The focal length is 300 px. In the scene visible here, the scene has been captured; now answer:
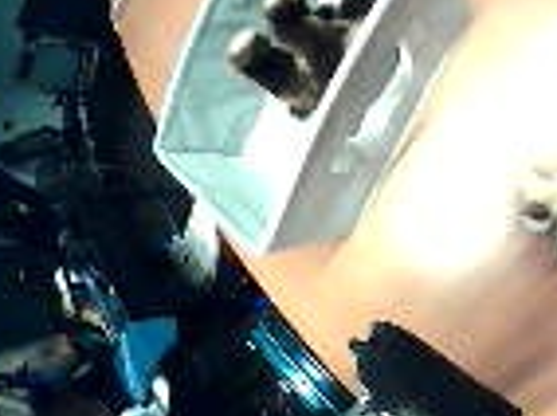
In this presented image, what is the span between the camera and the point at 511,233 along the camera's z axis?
0.242 meters

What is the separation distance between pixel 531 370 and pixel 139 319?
798 millimetres

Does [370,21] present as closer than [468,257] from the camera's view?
Yes

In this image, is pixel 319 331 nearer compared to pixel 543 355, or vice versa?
pixel 543 355

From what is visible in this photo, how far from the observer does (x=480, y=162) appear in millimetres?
264

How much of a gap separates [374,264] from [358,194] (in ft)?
0.327

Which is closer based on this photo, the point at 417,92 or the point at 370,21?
the point at 370,21

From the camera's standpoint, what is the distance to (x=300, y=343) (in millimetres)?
522

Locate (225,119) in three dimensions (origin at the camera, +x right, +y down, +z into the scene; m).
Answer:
(-0.080, -0.126, 0.429)

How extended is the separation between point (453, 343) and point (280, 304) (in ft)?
0.917

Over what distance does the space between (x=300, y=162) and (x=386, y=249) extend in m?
0.189

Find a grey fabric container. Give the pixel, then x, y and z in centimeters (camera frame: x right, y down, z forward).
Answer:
[303, 60], at (2.1, -16.6, 31.8)

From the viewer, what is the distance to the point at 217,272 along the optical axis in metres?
1.272

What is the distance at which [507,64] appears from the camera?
236 millimetres

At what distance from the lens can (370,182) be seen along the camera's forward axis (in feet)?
1.089

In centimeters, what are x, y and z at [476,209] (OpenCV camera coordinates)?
(21.1, 0.0, 26.8)

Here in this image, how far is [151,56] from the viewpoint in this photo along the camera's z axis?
82.4 cm

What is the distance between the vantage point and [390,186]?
34.0cm
